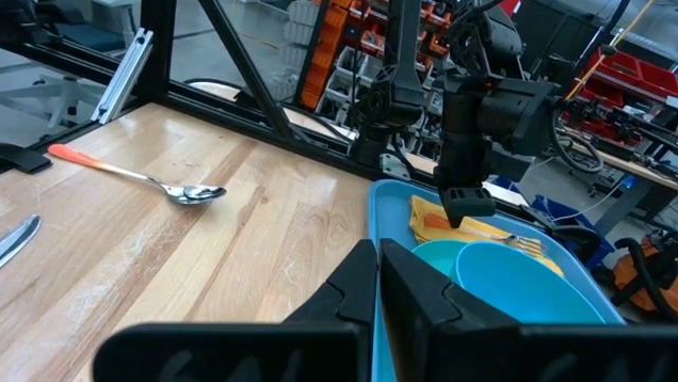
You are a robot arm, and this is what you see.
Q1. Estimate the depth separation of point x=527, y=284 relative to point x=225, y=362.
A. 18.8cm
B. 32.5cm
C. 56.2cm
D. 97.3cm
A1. B. 32.5cm

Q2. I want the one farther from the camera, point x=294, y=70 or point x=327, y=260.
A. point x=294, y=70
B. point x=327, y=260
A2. A. point x=294, y=70

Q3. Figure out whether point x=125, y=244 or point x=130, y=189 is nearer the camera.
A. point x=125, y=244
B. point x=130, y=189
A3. A. point x=125, y=244

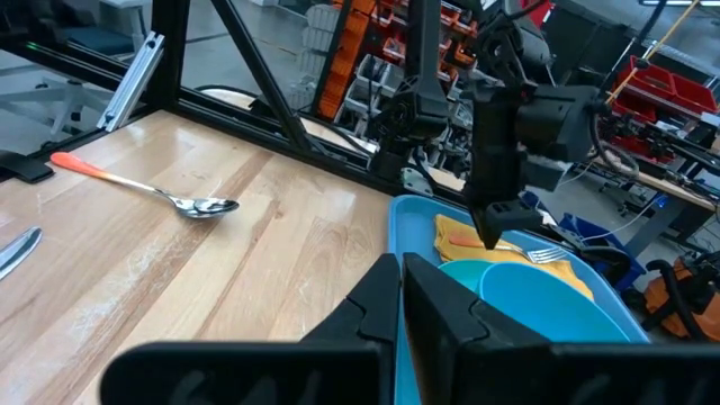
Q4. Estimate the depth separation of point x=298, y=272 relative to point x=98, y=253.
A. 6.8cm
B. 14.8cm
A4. A. 6.8cm

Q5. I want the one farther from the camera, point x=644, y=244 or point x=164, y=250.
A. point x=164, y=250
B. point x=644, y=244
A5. B. point x=644, y=244

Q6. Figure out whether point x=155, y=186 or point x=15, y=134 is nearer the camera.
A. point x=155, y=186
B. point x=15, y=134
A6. A. point x=155, y=186

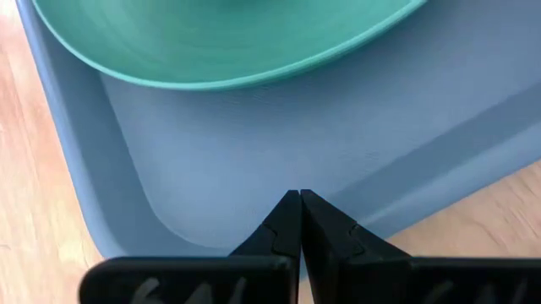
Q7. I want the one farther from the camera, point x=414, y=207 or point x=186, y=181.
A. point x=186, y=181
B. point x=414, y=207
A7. A. point x=186, y=181

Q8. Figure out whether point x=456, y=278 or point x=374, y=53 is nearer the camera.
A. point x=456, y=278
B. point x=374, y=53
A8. A. point x=456, y=278

